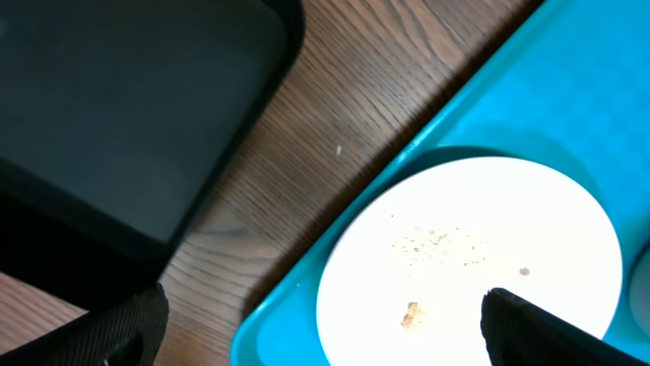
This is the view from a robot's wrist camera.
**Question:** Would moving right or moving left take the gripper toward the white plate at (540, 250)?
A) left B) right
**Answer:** B

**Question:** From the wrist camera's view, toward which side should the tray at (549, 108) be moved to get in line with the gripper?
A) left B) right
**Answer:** A

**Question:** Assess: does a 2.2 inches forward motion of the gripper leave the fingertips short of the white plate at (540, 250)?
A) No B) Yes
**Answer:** B

